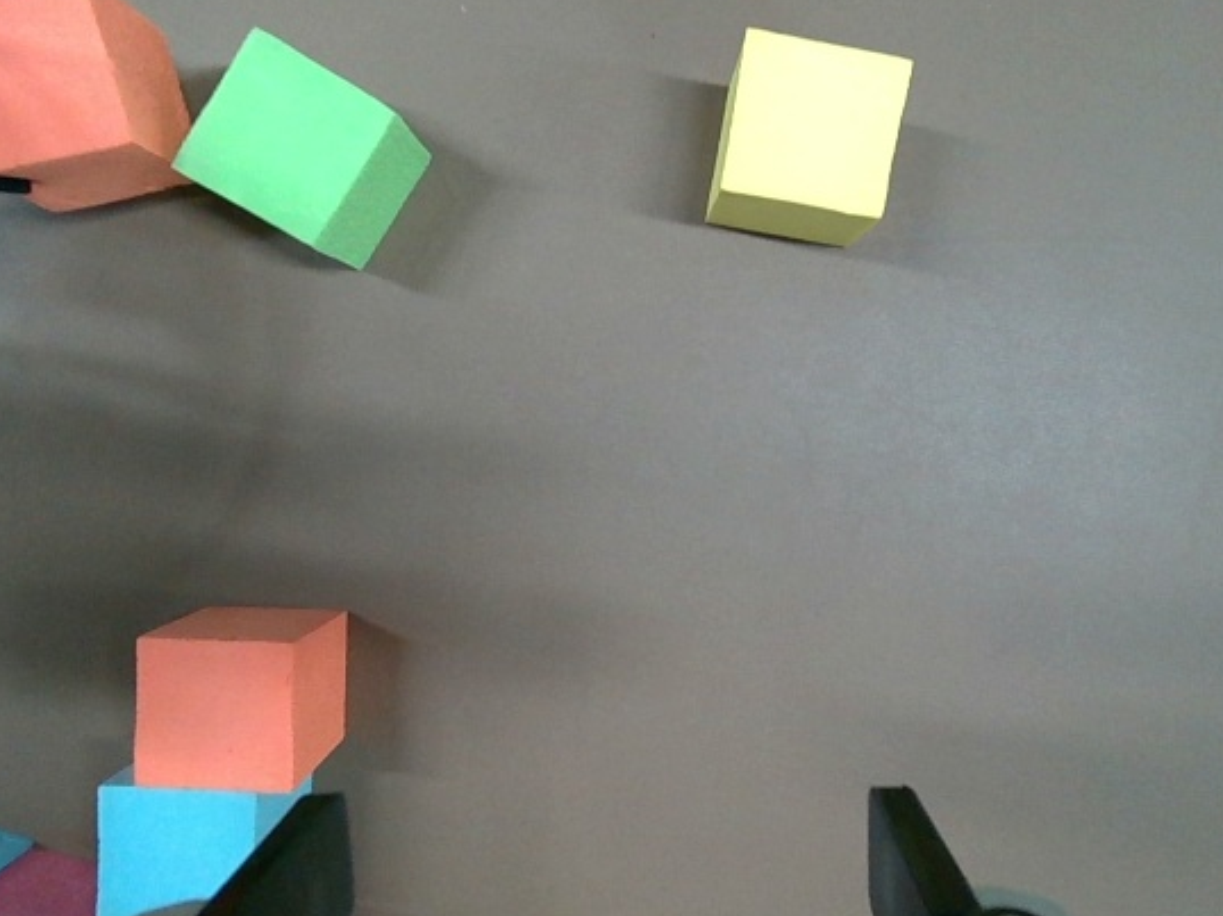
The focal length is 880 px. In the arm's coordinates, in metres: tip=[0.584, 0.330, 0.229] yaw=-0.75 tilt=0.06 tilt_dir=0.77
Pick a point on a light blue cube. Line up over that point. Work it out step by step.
Light blue cube: at (171, 844)
Where the gripper would land: (638, 585)
Error right in the picture ≈ -0.183 m
Error up in the picture ≈ -0.090 m
Picture right, in the arm's axes = (cos(yaw), sin(yaw)) = (cos(-0.75), sin(-0.75)) = (0.732, -0.682)
Picture up, in the arm's axes = (-sin(yaw), cos(yaw)) = (0.682, 0.732)
Move = error right × picture right + error up × picture up = -0.183 × (0.732, -0.682) + (-0.090) × (0.682, 0.732) = (-0.195, 0.059) m
New position = tip + move = (0.584, 0.330) + (-0.195, 0.059) = (0.389, 0.389) m
Length of the move = √((-0.195)² + 0.059²) = 0.204 m
Lined up before the move (within 0.02 m)? 0.204 ≥ 0.02, so no
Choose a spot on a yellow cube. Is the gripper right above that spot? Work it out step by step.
Yellow cube: at (812, 114)
Where the gripper would land: (638, 585)
Error right in the picture ≈ 0.069 m
Error up in the picture ≈ 0.186 m
Picture right, in the arm's axes = (cos(yaw), sin(yaw)) = (cos(-0.75), sin(-0.75)) = (0.732, -0.682)
Picture up, in the arm's axes = (-sin(yaw), cos(yaw)) = (0.682, 0.732)
Move = error right × picture right + error up × picture up = 0.069 × (0.732, -0.682) + 0.186 × (0.682, 0.732) = (0.177, 0.089) m
New position = tip + move = (0.584, 0.330) + (0.177, 0.089) = (0.761, 0.419) m
Length of the move = √(0.177² + 0.089²) = 0.198 m
Lined up (within 0.02 m)? 0.198 ≥ 0.02, so no
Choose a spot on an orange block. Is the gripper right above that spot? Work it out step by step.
Orange block: at (242, 685)
Where the gripper would land: (638, 585)
Error right in the picture ≈ -0.152 m
Error up in the picture ≈ -0.026 m
Picture right, in the arm's axes = (cos(yaw), sin(yaw)) = (cos(-0.75), sin(-0.75)) = (0.732, -0.682)
Picture up, in the arm's axes = (-sin(yaw), cos(yaw)) = (0.682, 0.732)
Move = error right × picture right + error up × picture up = -0.152 × (0.732, -0.682) + (-0.026) × (0.682, 0.732) = (-0.129, 0.085) m
New position = tip + move = (0.584, 0.330) + (-0.129, 0.085) = (0.455, 0.415) m
Length of the move = √((-0.129)² + 0.085²) = 0.154 m
Lined up (within 0.02 m)? 0.154 ≥ 0.02, so no
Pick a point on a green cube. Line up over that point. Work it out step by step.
Green cube: at (287, 139)
Where the gripper would land: (638, 585)
Error right in the picture ≈ -0.125 m
Error up in the picture ≈ 0.178 m
Picture right, in the arm's axes = (cos(yaw), sin(yaw)) = (cos(-0.75), sin(-0.75)) = (0.732, -0.682)
Picture up, in the arm's axes = (-sin(yaw), cos(yaw)) = (0.682, 0.732)
Move = error right × picture right + error up × picture up = -0.125 × (0.732, -0.682) + 0.178 × (0.682, 0.732) = (0.030, 0.216) m
New position = tip + move = (0.584, 0.330) + (0.030, 0.216) = (0.614, 0.546) m
Length of the move = √(0.030² + 0.216²) = 0.218 m
Lined up before the move (within 0.02 m)? 0.218 ≥ 0.02, so no
